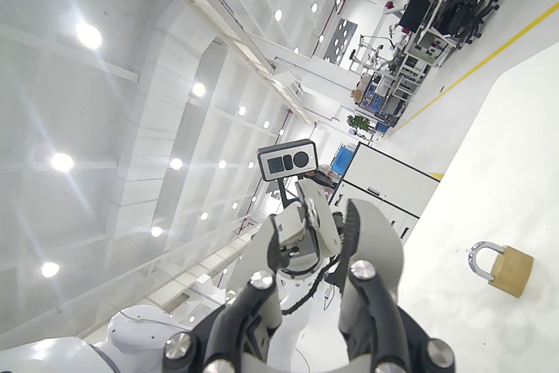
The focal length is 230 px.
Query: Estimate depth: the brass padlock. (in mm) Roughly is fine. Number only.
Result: 222
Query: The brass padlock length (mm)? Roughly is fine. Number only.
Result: 62
